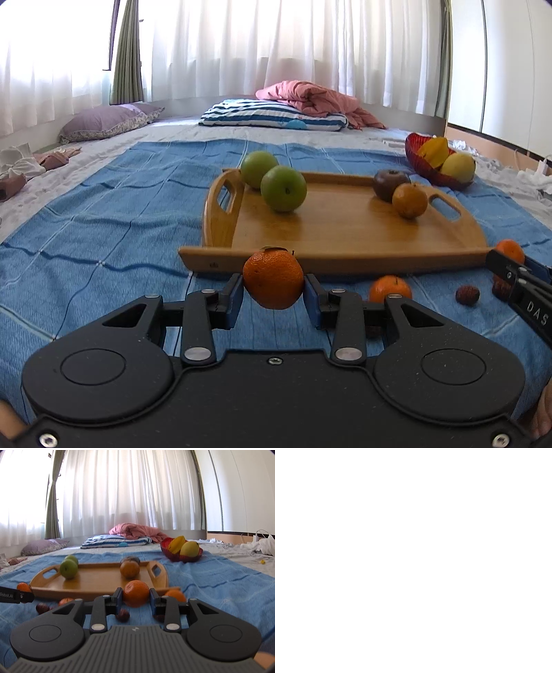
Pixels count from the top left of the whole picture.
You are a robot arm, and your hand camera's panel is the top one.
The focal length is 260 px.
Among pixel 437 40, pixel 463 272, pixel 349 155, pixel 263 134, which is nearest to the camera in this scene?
pixel 463 272

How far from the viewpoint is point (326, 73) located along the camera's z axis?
61.45 inches

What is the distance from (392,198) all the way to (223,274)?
0.858ft

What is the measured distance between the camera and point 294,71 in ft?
5.051

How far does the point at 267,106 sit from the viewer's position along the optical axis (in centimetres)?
118.0

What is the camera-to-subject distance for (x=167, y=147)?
64.0 cm

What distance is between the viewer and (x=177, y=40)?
1.359 metres

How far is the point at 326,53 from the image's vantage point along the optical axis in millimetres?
1491

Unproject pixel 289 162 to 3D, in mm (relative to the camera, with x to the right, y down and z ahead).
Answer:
(32, -122, 568)

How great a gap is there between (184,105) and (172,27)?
61.1 centimetres

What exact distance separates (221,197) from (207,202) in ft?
0.296

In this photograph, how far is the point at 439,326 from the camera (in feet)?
0.211

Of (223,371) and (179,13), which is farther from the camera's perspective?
(179,13)

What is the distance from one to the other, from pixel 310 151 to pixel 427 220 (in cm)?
39.8

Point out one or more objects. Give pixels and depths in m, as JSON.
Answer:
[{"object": "dull orange fruit", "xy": [409, 201], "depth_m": 0.325}, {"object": "wooden tray", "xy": [345, 226], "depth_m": 0.314}, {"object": "dark red date", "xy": [467, 295], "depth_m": 0.189}, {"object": "red bowl", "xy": [419, 161], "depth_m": 0.557}, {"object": "dark red apple", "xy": [389, 184], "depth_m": 0.379}, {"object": "blue blanket", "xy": [103, 221], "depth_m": 0.297}]

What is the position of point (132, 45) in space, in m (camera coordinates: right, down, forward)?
(-0.937, -1.125, 1.213)

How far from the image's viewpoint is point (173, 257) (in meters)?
0.246
